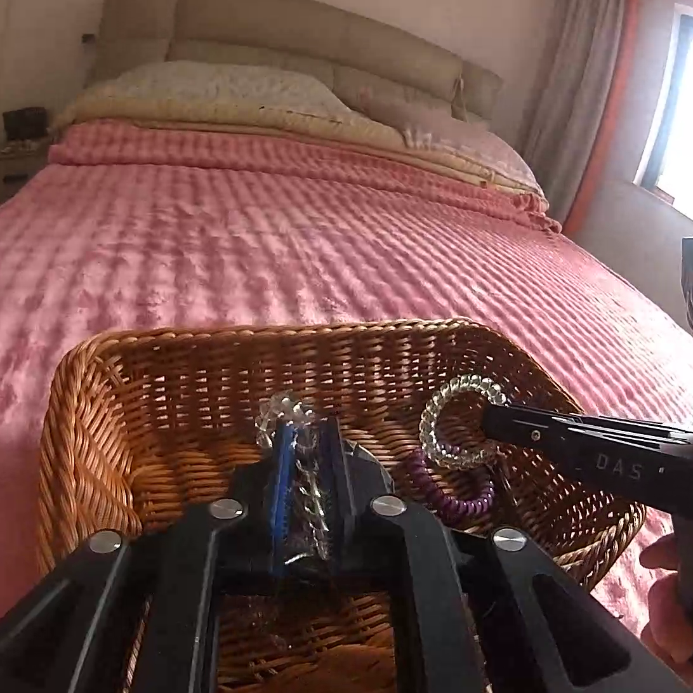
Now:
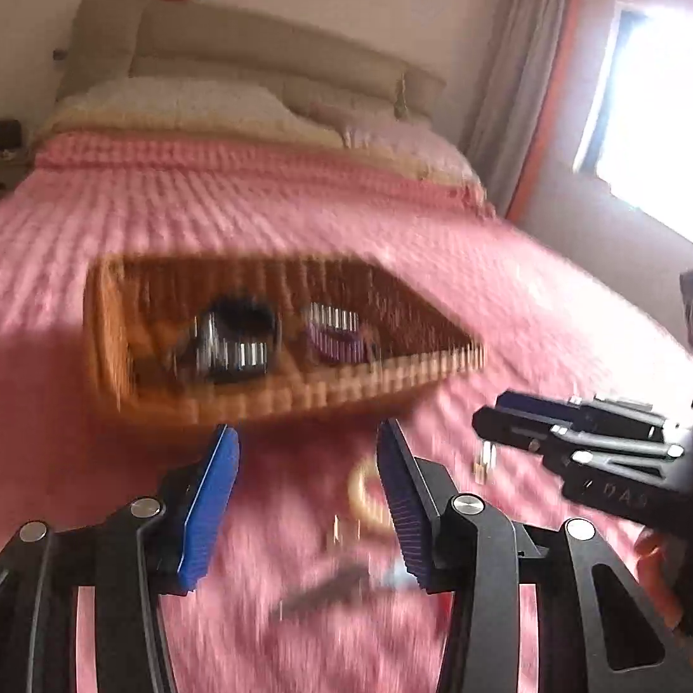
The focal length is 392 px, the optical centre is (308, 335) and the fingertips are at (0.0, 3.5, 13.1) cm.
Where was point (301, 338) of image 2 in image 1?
[407, 464]
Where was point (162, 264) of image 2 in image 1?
[185, 348]
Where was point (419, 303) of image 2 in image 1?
[549, 389]
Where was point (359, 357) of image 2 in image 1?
[491, 501]
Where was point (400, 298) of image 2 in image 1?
[530, 385]
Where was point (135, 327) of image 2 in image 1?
[144, 458]
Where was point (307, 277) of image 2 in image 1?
[408, 355]
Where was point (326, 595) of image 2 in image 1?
out of view
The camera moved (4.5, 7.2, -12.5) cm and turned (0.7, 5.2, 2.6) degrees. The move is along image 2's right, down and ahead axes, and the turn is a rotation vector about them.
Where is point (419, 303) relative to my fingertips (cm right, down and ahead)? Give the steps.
Same point in image 1: (549, 389)
Lens distortion: too large to triangulate
Depth by eye ≈ 35.4 cm
Right of the camera ≈ 10.4 cm
Down from the camera ≈ -3.0 cm
From the fingertips = (right, down, depth) - fingertips = (10.4, -3.0, 35.4) - (0.0, 3.5, 13.1) = (10.4, -6.5, 22.3) cm
Between the fingers? no
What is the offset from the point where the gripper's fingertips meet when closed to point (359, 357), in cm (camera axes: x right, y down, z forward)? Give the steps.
Same point in image 1: (491, 501)
Lens distortion: too large to triangulate
Depth by eye ≈ 31.9 cm
Right of the camera = (x - centre x) × depth / focal length = (359 - 308) × 31.9 / 392 = 4.2 cm
Down from the camera = (y - centre y) × depth / focal length = (357 - 335) × 31.9 / 392 = 1.8 cm
From the fingertips = (right, down, depth) - fingertips = (4.2, 1.8, 31.9) - (0.0, 3.5, 13.1) = (4.2, -1.7, 18.8) cm
Between the fingers? no
